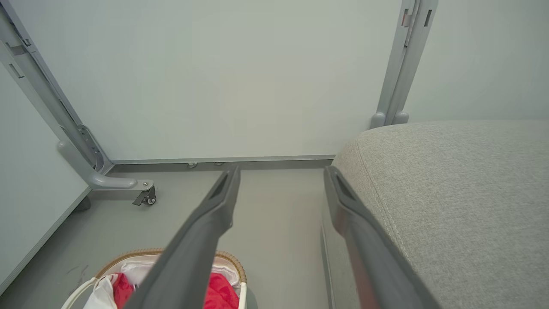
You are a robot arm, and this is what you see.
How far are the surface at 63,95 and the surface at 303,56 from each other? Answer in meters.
0.735 meters.

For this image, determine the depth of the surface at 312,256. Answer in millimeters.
540 millimeters.

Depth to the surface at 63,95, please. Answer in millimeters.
619 millimeters.

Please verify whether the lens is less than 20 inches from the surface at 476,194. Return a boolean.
True

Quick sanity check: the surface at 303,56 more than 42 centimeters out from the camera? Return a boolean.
True

